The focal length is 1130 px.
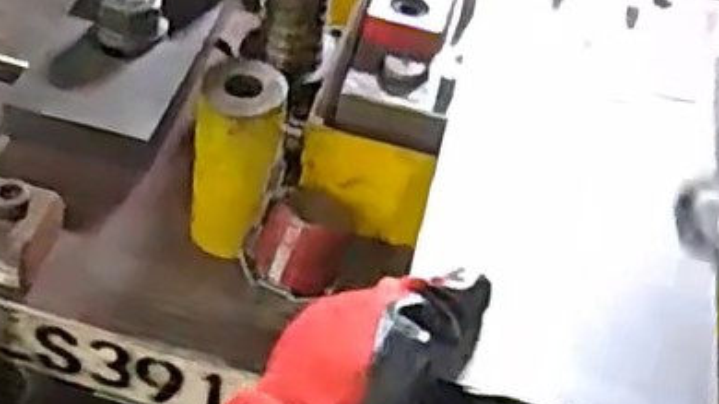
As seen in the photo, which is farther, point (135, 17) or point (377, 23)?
point (135, 17)

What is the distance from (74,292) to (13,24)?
1.011 ft

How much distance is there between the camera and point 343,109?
0.52m

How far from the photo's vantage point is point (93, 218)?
56.7 cm

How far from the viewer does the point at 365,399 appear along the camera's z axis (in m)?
0.36

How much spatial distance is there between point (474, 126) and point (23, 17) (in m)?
0.40

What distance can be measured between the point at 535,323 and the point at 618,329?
1.27 inches

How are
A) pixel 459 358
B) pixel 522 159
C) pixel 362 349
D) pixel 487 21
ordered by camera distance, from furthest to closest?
pixel 487 21 > pixel 522 159 > pixel 459 358 > pixel 362 349

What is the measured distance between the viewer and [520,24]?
580mm

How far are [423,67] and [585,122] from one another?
0.08 meters

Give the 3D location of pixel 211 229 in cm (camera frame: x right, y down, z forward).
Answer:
(-7.1, 1.3, 54.1)

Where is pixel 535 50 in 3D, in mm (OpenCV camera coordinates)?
(88, -76, 569)

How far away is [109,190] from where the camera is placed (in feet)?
1.88

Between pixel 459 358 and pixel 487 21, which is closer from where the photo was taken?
pixel 459 358

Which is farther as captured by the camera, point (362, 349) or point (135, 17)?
point (135, 17)

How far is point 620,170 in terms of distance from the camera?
518 millimetres

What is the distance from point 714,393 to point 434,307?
0.11 m

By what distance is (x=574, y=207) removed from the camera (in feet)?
1.62

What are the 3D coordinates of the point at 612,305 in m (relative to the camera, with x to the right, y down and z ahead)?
(0.100, 0.040, 0.456)

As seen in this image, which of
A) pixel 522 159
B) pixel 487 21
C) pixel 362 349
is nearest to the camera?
pixel 362 349

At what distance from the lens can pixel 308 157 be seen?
21.61 inches

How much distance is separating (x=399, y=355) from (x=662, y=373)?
117 mm

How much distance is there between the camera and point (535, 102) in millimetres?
544
